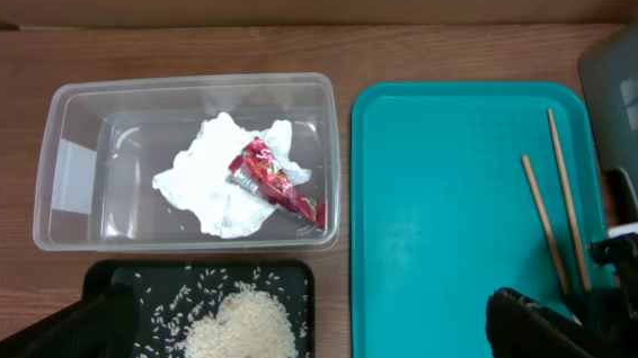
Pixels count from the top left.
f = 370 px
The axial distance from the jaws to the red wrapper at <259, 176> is 0.311 m.
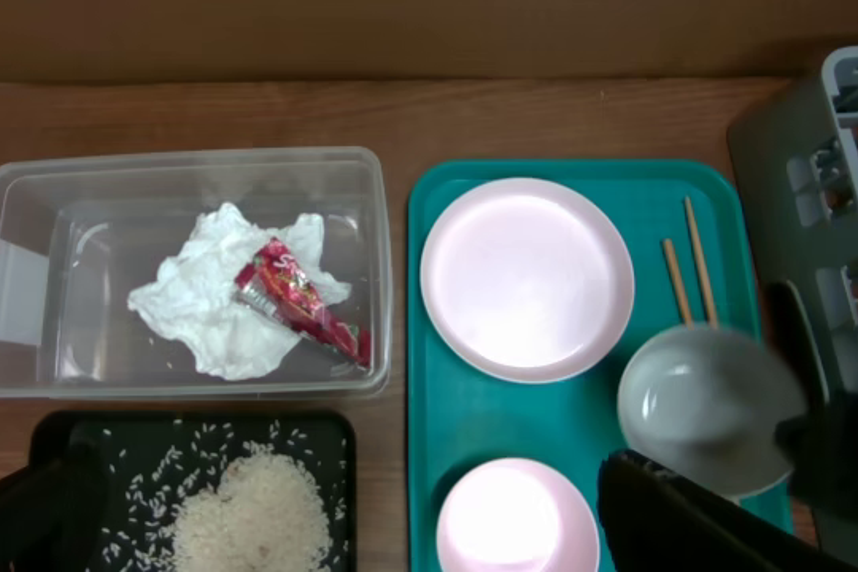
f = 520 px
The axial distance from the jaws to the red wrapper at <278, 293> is 0.311 m.
